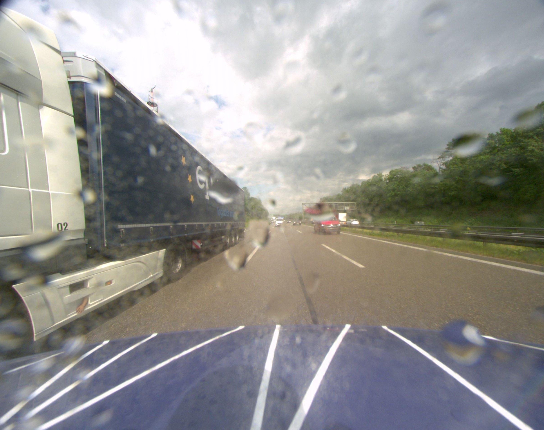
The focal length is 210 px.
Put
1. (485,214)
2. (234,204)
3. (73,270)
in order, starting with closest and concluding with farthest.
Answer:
(73,270), (234,204), (485,214)

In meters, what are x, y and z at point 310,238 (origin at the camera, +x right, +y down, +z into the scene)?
(3.14, 1.96, 16.70)

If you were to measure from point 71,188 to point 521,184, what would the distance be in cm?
4662

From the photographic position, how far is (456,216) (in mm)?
38478

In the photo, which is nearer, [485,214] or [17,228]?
[17,228]

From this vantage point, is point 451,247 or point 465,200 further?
point 465,200

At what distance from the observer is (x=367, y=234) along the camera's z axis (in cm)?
1708

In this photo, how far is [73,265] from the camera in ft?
9.00

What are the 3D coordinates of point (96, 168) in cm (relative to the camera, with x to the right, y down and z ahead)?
(-261, -69, 320)

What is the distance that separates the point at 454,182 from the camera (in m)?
41.4

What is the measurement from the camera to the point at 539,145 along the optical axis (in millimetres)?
27647

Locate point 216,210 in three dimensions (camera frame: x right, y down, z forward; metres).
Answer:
(-2.38, -0.17, 8.91)

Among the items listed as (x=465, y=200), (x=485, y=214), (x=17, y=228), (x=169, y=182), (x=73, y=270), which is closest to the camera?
(x=17, y=228)

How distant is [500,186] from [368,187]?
1568 inches

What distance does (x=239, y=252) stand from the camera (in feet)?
35.9

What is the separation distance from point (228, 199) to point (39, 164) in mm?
8980

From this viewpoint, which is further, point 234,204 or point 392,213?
point 392,213

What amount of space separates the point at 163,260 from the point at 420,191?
200 ft

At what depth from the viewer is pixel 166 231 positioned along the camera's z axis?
5.01 metres

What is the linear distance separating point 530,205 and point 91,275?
47.4 m

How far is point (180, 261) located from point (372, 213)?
3293 inches

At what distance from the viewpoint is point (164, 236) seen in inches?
189

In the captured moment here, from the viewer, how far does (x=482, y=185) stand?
34734mm
